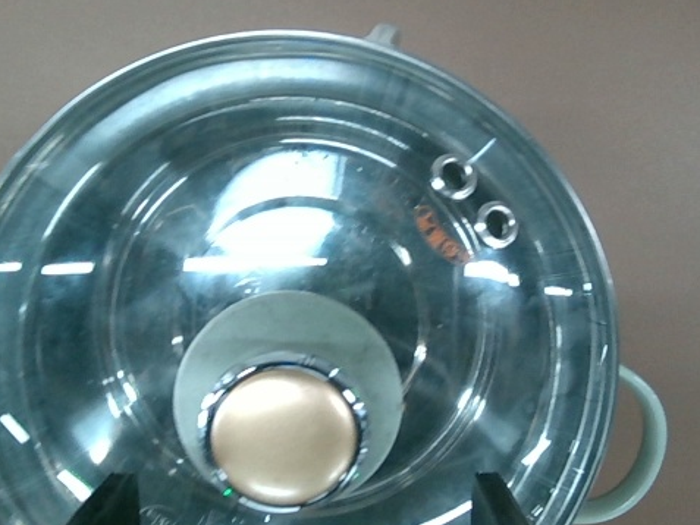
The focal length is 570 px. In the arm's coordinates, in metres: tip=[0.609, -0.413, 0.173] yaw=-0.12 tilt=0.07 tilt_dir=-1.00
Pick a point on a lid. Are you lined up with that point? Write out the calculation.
Lid: at (235, 323)
Where the gripper would land: (306, 485)
Gap right in the picture ≈ -0.020 m
Gap up in the picture ≈ 0.046 m
Picture right, in the arm's axes = (cos(yaw), sin(yaw)) = (cos(-0.12), sin(-0.12)) = (0.993, -0.120)
Picture up, in the arm's axes = (-sin(yaw), cos(yaw)) = (0.120, 0.993)
Move = gap right × picture right + gap up × picture up = -0.020 × (0.993, -0.120) + 0.046 × (0.120, 0.993) = (-0.014, 0.048) m
Goal = tip + move = (0.609, -0.413) + (-0.014, 0.048) = (0.595, -0.365) m
Distance to move = √((-0.014)² + 0.048²) = 0.050 m
Lined up (within 0.02 m)? 0.050 ≥ 0.02, so no
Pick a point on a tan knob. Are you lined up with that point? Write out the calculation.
Tan knob: at (283, 428)
Where the gripper would land: (306, 485)
Gap right in the picture ≈ -0.005 m
Gap up in the picture ≈ 0.024 m
Picture right, in the arm's axes = (cos(yaw), sin(yaw)) = (cos(-0.12), sin(-0.12)) = (0.993, -0.120)
Picture up, in the arm's axes = (-sin(yaw), cos(yaw)) = (0.120, 0.993)
Move = gap right × picture right + gap up × picture up = -0.005 × (0.993, -0.120) + 0.024 × (0.120, 0.993) = (-0.002, 0.024) m
Goal = tip + move = (0.609, -0.413) + (-0.002, 0.024) = (0.607, -0.389) m
Distance to move = √((-0.002)² + 0.024²) = 0.024 m
Lined up (within 0.02 m)? 0.024 ≥ 0.02, so no
